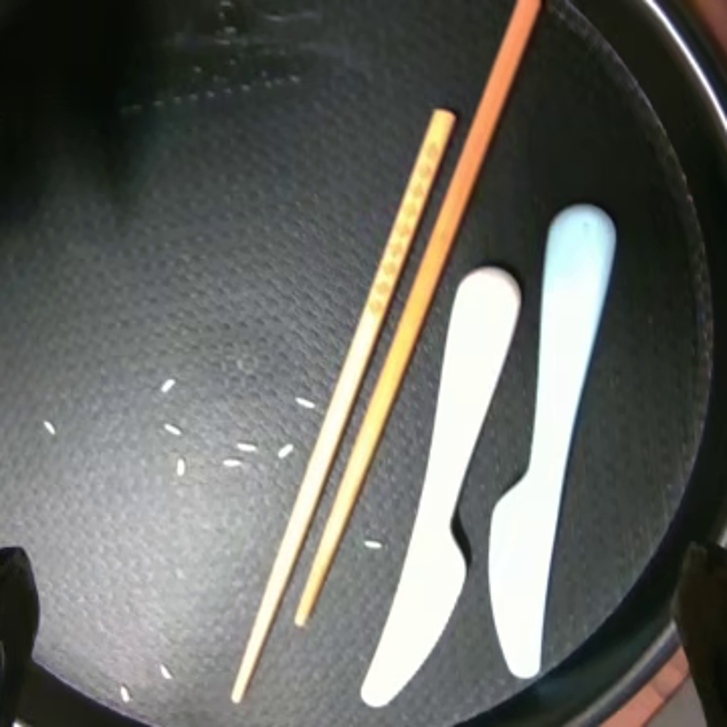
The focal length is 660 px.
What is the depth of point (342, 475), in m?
0.247
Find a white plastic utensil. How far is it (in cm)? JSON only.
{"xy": [582, 235], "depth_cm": 22.1}
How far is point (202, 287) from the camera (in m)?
0.245
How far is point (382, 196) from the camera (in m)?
0.231
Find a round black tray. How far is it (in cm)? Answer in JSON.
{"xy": [160, 192], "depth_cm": 24.2}
